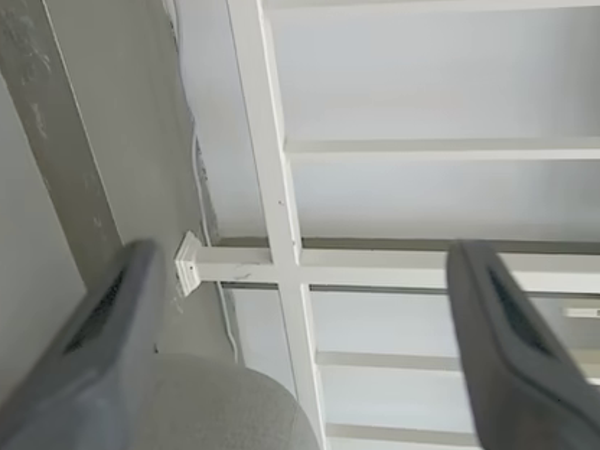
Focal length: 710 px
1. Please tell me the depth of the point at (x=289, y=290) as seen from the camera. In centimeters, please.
102.7cm
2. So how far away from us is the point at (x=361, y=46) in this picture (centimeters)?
104.2cm
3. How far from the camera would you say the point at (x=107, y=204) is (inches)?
32.2in
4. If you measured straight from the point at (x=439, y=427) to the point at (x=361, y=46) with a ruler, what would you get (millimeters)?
692mm
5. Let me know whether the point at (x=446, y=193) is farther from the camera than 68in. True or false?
False
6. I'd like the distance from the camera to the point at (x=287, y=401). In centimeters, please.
74.0cm
